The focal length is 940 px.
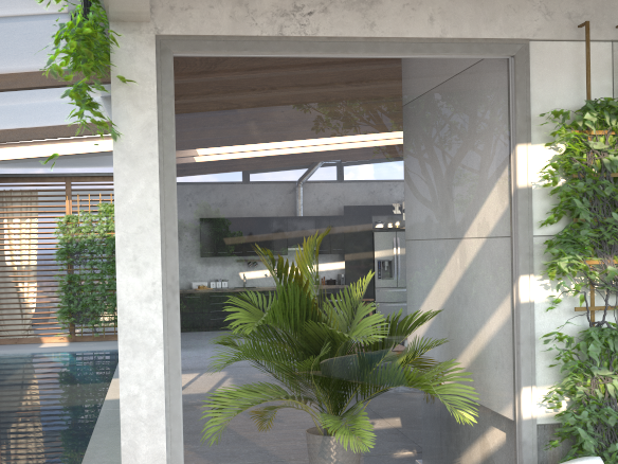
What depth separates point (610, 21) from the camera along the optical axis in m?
4.71

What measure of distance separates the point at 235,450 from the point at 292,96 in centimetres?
171

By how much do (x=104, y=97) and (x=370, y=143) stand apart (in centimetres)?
832

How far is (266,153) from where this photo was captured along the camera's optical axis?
4488 mm

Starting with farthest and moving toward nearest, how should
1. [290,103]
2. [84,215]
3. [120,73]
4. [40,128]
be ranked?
[84,215] → [40,128] → [290,103] → [120,73]

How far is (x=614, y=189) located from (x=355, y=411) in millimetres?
1636

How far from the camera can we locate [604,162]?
455 centimetres

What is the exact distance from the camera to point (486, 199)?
4657mm

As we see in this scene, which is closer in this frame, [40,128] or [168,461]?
[168,461]

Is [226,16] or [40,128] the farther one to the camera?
[40,128]

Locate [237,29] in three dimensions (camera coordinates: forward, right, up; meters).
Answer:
(4.42, -0.33, 0.95)

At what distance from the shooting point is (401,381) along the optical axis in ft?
15.0

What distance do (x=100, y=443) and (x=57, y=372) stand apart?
566cm

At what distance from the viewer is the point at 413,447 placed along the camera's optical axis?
4579 mm

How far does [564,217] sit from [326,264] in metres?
1.23

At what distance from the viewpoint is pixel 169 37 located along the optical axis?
14.4 feet

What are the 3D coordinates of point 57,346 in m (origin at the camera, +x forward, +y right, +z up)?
(16.66, -4.48, -2.05)

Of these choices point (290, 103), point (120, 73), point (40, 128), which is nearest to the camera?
point (120, 73)

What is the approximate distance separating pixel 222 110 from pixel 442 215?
1.19 m

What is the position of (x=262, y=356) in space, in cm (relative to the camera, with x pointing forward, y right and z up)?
(447, -22, -59)

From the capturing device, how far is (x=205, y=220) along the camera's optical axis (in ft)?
14.6

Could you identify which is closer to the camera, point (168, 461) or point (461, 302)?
point (168, 461)

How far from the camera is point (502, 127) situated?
15.3ft
